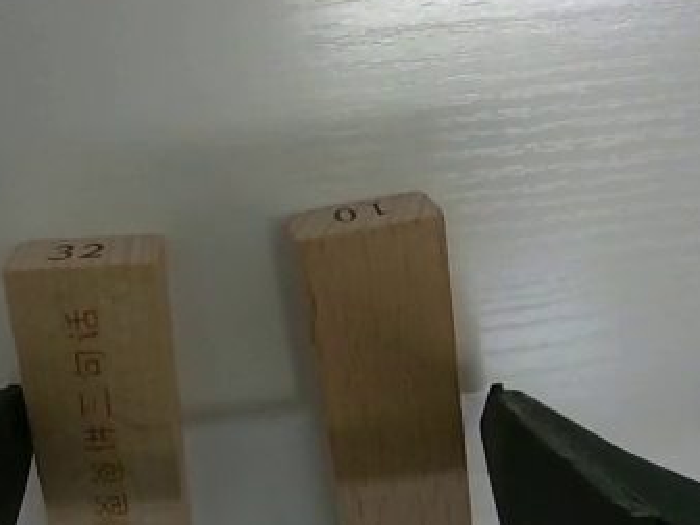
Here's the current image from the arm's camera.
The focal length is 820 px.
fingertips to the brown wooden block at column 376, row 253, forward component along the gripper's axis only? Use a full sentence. In the pointing direction, the distance still to close between the jaws and the brown wooden block at column 376, row 253 is 9 millimeters.
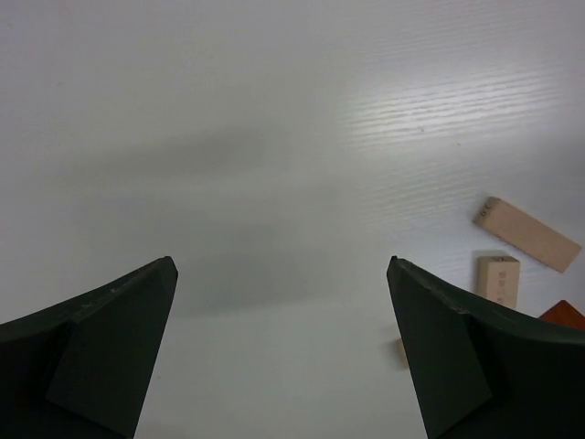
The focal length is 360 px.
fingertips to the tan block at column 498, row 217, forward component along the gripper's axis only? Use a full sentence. In the pointing direction, the distance still to close between the jaws and the tan block at column 498, row 217 is 89 millimeters.
